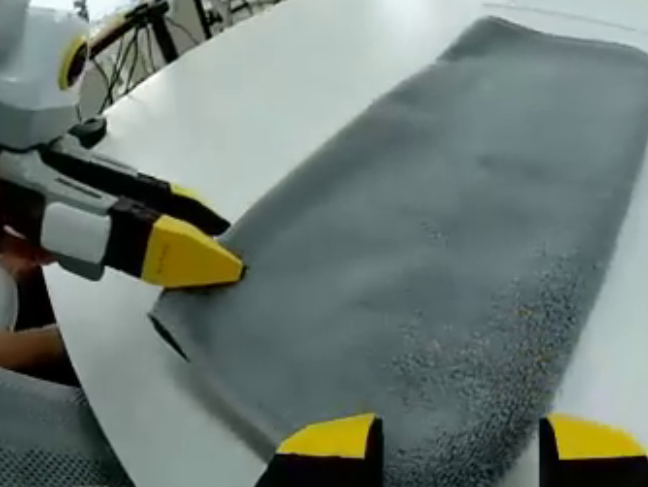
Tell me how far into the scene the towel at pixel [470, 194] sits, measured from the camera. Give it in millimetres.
192 millimetres
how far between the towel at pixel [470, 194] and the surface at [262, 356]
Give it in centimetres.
12.4 centimetres
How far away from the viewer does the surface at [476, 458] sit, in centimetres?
11.3 centimetres
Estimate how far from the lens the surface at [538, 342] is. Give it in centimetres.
13.1 centimetres
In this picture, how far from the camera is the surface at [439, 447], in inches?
4.7 inches
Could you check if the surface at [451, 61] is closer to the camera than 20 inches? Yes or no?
yes
